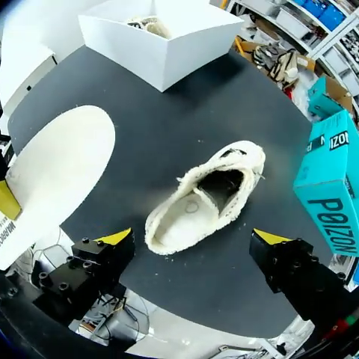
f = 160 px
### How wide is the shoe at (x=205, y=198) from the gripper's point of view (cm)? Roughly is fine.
Looks like 9 cm.

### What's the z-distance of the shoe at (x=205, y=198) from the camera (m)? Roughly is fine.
I'd say 0.20 m.

